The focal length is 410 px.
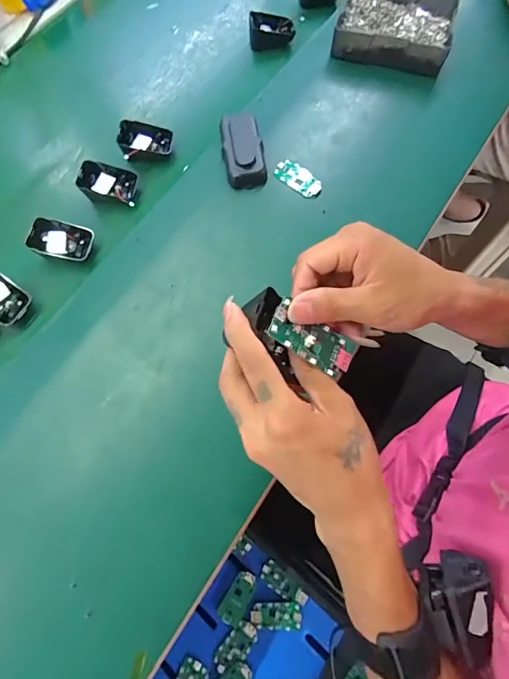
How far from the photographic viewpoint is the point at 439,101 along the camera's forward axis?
566mm

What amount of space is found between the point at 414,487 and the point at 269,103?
20.40 inches

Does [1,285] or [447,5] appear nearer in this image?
[1,285]

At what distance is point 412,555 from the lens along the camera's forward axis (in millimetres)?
481

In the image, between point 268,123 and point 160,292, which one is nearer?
point 160,292

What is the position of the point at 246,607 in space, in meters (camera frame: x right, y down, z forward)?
(-0.012, 0.341, 0.585)

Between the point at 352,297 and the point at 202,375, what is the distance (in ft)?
0.739

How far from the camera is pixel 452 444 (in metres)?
0.483

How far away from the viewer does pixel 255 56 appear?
0.579m

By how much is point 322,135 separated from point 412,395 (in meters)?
0.386

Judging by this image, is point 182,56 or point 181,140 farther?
point 181,140

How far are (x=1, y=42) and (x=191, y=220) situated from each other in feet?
1.525

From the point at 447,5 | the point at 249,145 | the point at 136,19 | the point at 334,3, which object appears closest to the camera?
the point at 249,145

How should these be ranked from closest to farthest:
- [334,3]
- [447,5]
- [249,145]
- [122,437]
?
[122,437] < [249,145] < [447,5] < [334,3]

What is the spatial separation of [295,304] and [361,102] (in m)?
0.434

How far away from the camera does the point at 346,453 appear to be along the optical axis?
0.261 m

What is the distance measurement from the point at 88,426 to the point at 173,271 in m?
0.190

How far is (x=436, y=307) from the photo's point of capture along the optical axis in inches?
10.88

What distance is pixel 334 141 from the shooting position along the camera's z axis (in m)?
0.519

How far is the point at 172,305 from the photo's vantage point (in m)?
0.461

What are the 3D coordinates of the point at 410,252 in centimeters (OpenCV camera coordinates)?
(10.3, -6.1, 27.0)

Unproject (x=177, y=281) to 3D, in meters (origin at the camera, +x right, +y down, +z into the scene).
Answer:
(-0.091, -0.072, 0.473)

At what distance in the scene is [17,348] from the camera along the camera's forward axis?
46.0 cm
